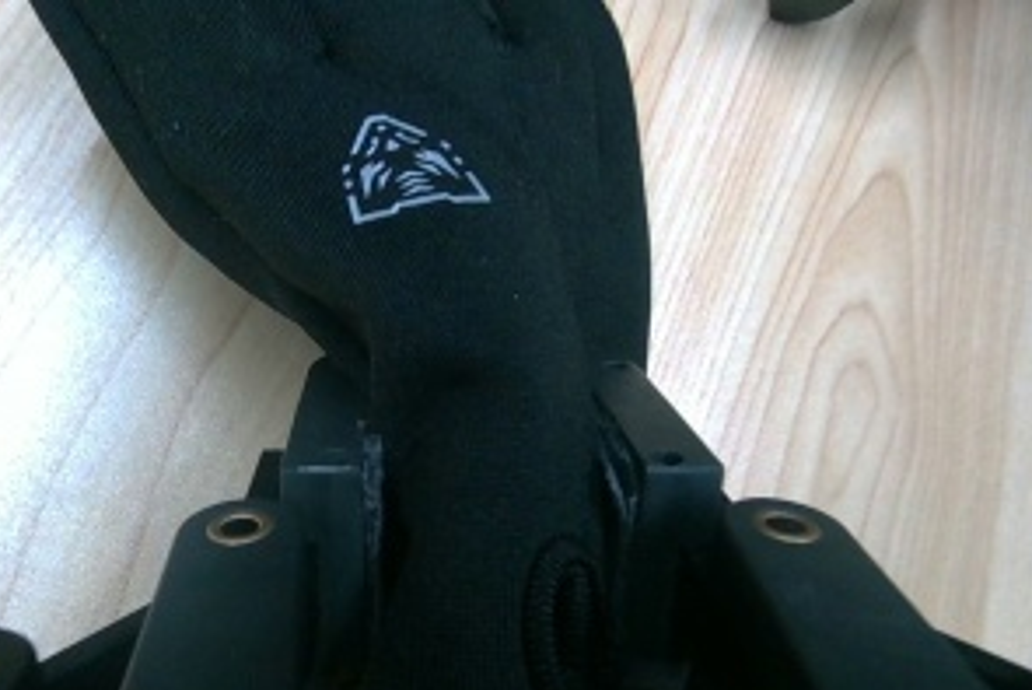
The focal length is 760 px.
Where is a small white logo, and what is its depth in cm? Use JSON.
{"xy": [404, 169], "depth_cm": 9.5}
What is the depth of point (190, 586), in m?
0.067
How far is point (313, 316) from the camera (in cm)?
10.3
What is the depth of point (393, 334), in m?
0.091
